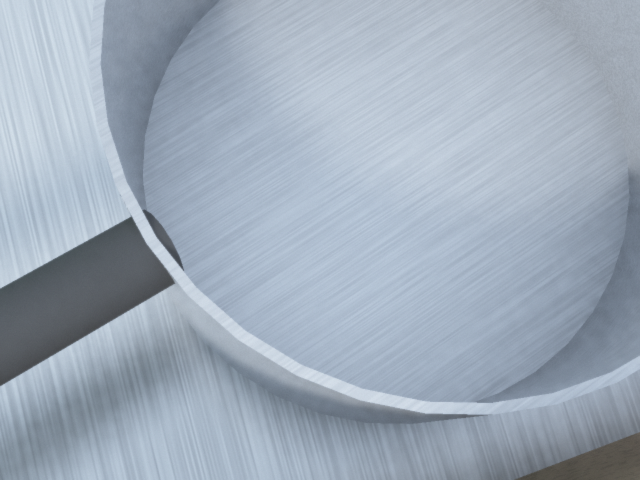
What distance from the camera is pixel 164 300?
382 millimetres

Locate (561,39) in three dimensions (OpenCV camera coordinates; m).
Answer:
(0.097, -0.080, 0.415)

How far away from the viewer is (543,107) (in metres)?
0.408

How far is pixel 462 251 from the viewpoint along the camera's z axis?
0.392 metres

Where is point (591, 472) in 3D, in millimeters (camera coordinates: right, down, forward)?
(84, 72, 320)

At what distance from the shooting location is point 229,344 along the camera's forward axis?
300 millimetres

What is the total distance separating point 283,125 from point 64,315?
15.8 cm

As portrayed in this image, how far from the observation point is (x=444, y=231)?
39.3 cm

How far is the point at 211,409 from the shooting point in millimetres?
375

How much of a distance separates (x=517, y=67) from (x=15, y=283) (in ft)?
0.751

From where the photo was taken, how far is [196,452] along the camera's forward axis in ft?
1.218

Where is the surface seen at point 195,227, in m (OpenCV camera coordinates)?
(-0.046, -0.005, 0.385)

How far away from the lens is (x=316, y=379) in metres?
0.266

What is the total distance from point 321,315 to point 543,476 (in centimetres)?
9.7

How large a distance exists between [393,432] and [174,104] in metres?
0.148

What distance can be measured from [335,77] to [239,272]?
0.281 feet

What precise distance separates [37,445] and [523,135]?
216 mm

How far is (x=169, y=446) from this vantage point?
37.1 centimetres
